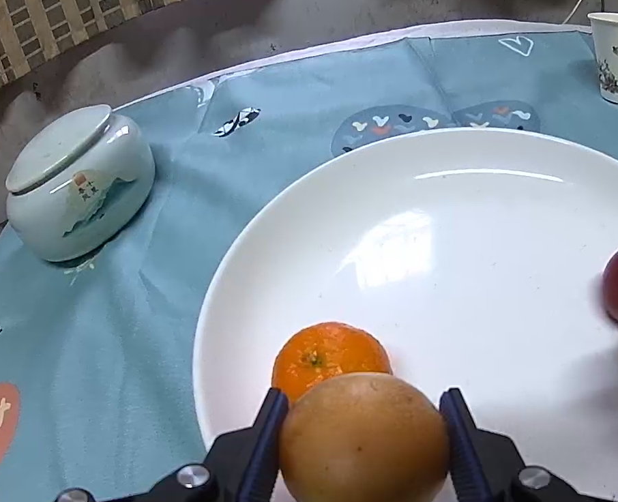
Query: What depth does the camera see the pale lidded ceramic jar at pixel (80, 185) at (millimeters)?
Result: 265 mm
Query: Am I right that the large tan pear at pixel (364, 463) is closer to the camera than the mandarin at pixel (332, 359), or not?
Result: yes
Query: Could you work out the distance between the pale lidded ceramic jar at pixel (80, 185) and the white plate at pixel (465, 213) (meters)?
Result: 0.255 m
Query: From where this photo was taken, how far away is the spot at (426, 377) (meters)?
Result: 0.166 m
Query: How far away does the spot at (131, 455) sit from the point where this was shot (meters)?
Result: 0.172 m
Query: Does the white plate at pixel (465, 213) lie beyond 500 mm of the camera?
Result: no
